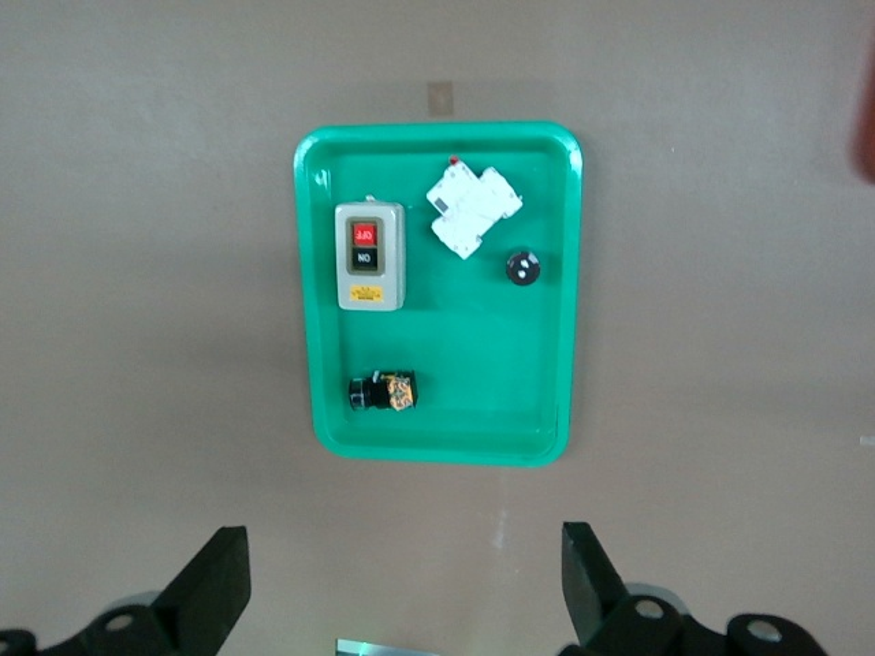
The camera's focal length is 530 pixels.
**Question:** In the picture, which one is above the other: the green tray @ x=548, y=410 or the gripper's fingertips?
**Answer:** the green tray @ x=548, y=410

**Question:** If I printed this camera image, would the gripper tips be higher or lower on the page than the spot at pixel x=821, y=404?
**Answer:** lower

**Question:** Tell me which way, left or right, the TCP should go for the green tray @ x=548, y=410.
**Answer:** right

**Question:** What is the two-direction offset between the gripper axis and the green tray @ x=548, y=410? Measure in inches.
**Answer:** right: 4.7 in, down: 1.9 in

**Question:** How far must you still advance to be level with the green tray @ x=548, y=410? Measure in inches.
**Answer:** 14.8 in

